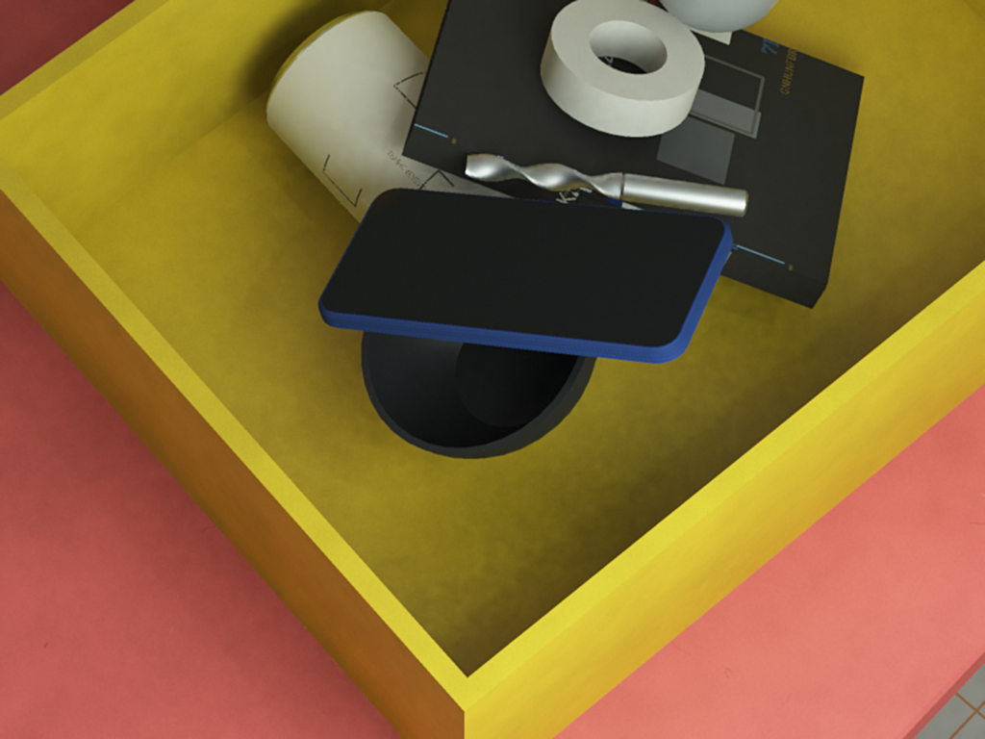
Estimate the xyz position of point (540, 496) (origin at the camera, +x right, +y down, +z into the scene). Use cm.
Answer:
(1.9, 5.1, 129.7)

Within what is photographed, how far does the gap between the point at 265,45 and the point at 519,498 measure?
216mm

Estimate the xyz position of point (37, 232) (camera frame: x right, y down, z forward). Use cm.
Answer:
(-16.9, -5.1, 121.5)

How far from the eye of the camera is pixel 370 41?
1308mm

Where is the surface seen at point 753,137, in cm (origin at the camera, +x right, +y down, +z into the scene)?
(10.5, -9.4, 131.7)

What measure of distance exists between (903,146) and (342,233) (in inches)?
9.32

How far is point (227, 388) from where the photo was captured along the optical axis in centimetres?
131.6

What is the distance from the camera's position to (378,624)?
116.4cm

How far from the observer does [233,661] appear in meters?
1.272

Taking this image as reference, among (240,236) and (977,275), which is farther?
(240,236)

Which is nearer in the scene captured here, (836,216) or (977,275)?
(977,275)

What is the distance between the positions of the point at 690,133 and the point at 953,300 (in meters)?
0.154

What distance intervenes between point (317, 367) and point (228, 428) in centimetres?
14.2

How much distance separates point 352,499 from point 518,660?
17.1 centimetres

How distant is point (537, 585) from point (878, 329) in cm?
17.8

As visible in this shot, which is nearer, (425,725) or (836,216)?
(425,725)

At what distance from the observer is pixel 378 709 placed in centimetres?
126.2

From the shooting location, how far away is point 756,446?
118.0cm

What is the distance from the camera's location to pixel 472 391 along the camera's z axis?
50.04 inches

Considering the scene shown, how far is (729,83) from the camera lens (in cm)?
133.1

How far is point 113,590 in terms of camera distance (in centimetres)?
128.3
